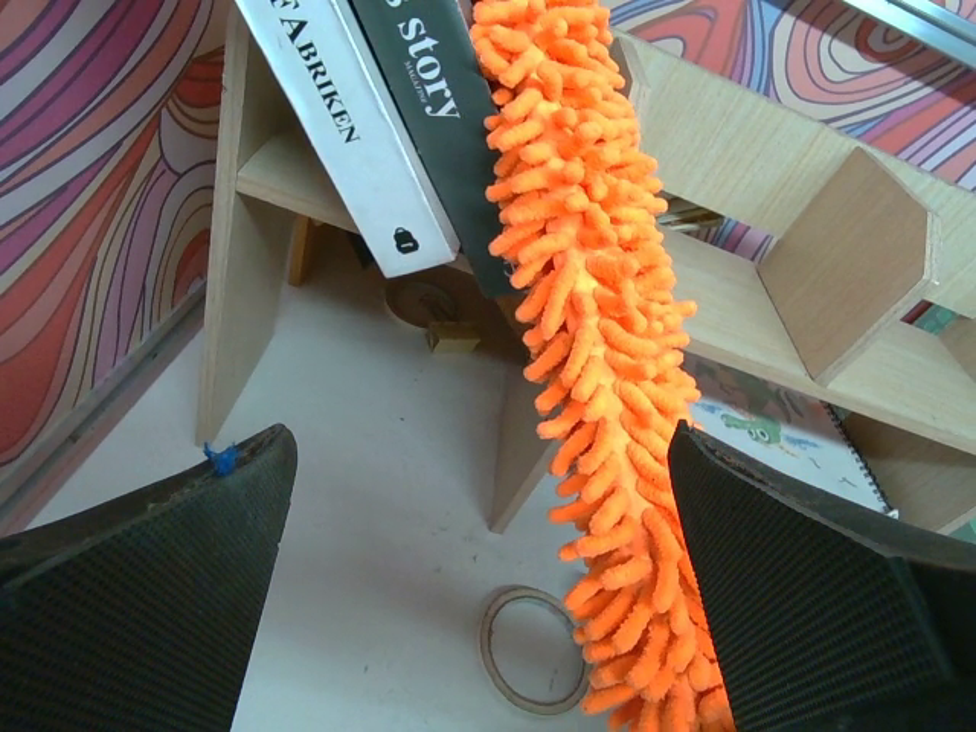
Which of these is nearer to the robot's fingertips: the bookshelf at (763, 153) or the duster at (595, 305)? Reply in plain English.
The duster, it's closer.
